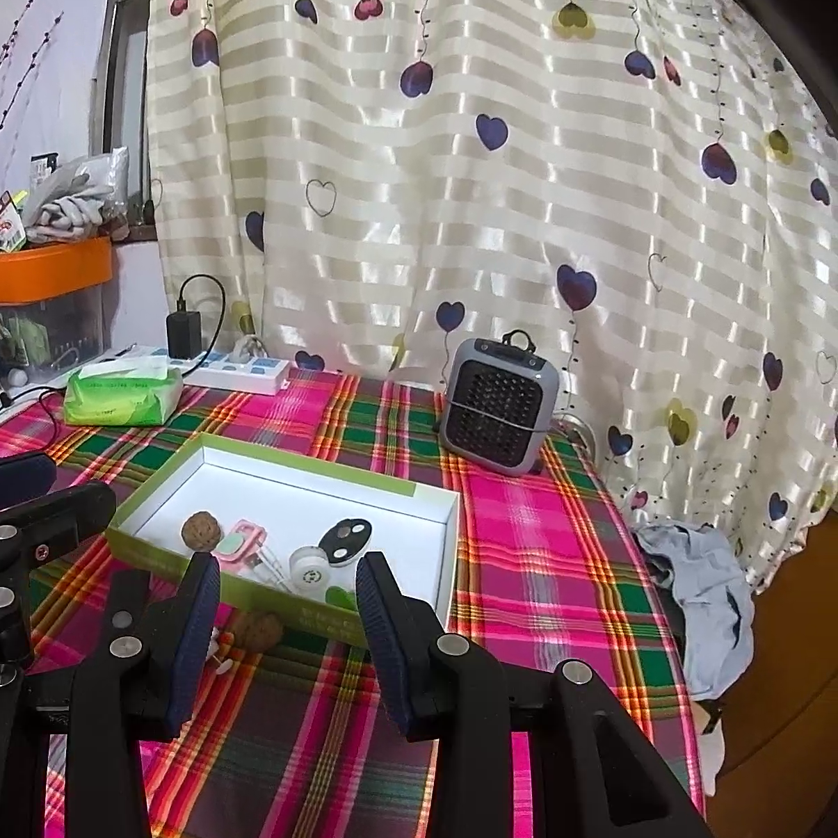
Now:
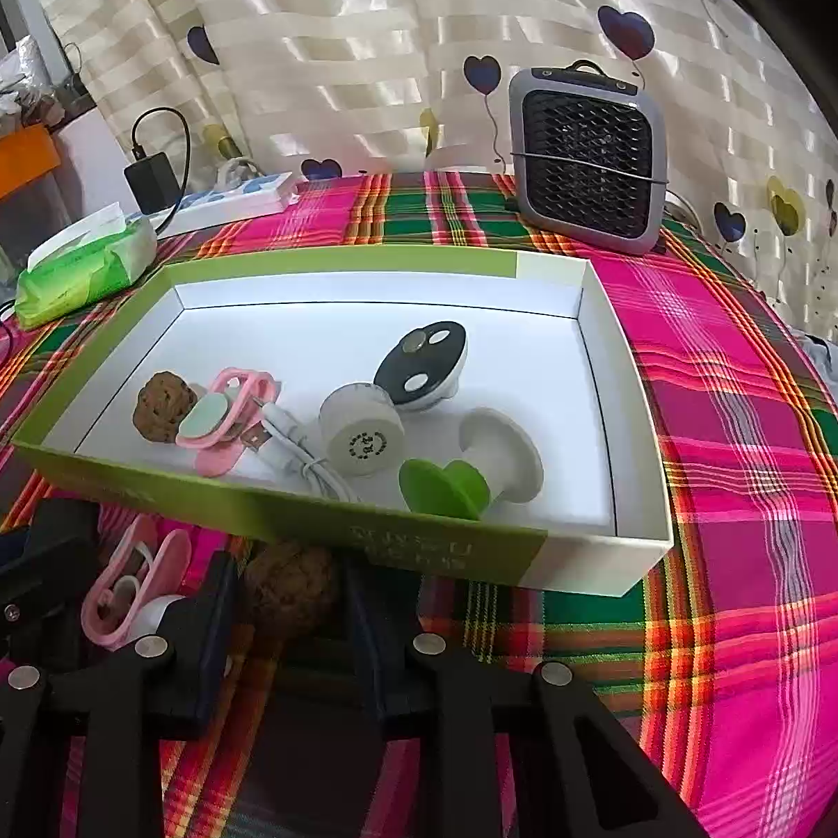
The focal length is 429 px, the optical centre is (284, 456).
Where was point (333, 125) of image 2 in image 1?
[328, 331]
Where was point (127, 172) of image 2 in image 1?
[169, 318]
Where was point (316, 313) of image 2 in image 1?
[291, 493]
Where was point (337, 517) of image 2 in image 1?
[298, 603]
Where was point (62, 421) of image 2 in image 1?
[129, 519]
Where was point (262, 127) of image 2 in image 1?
[277, 317]
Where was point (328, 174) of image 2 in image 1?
[313, 366]
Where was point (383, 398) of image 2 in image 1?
[323, 556]
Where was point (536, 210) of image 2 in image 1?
[449, 440]
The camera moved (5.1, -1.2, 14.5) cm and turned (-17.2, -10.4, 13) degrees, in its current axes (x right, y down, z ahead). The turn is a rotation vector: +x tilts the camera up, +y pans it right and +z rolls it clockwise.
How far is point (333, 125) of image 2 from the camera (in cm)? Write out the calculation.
Match in image 1: (328, 331)
Lens distortion: too large to triangulate
Estimated depth ≈ 36.2 cm
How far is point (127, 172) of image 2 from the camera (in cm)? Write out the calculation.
Match in image 1: (169, 318)
Lens distortion: too large to triangulate
Estimated depth ≈ 37.6 cm
